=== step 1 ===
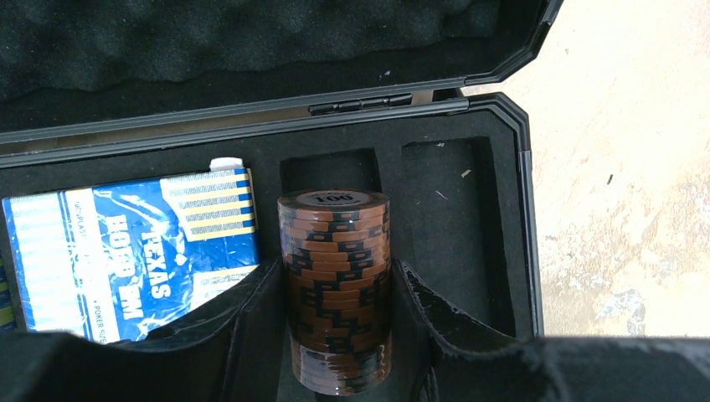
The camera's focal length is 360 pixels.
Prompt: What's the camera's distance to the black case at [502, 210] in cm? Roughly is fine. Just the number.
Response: 16

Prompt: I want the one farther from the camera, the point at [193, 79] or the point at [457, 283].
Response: point at [457, 283]

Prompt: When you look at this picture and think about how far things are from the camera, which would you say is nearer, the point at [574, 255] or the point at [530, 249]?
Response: point at [530, 249]

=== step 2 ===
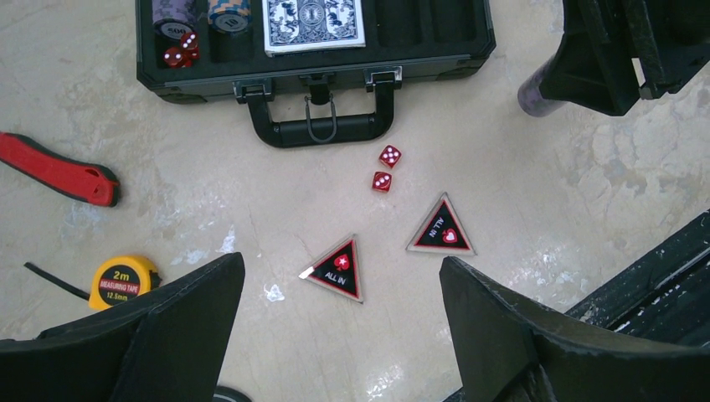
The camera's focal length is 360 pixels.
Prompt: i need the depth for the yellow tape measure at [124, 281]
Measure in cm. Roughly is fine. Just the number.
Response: 34

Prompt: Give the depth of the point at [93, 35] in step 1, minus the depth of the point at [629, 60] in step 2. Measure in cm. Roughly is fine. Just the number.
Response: -9

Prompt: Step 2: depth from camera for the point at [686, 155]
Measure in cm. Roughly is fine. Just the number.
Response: 38

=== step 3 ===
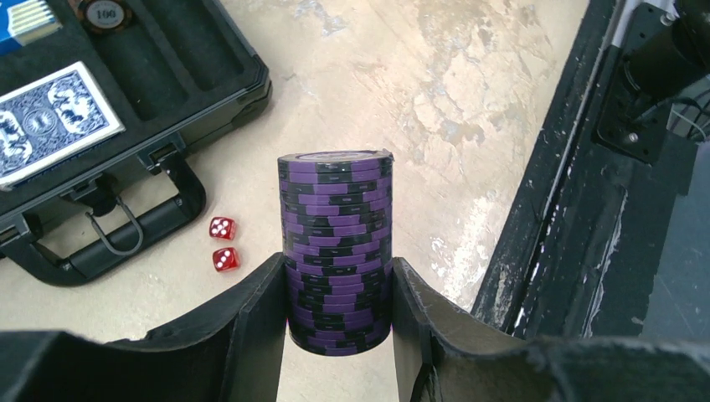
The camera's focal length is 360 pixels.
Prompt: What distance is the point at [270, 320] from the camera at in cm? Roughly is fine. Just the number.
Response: 11

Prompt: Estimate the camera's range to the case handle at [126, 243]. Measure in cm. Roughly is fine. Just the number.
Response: 29

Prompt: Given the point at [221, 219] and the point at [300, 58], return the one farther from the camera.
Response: point at [300, 58]

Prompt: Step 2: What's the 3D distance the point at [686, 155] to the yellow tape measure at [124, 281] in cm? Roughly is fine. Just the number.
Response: 59

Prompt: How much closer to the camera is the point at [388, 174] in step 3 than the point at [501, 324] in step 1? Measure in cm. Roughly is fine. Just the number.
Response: 6

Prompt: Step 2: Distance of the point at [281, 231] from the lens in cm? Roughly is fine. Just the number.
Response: 37

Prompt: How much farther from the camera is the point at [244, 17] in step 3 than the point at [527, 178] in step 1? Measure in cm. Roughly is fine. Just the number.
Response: 21

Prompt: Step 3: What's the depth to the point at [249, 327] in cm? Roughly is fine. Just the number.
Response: 9

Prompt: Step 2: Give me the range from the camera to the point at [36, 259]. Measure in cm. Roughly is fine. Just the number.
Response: 37

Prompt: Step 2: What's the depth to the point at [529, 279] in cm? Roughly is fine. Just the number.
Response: 37

